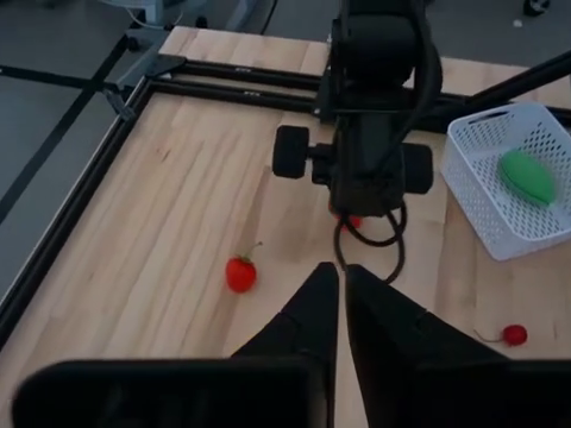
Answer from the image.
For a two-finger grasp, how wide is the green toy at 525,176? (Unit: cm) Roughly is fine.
5 cm.

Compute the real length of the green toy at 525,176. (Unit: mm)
88 mm.

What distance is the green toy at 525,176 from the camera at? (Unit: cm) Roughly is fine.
54 cm.

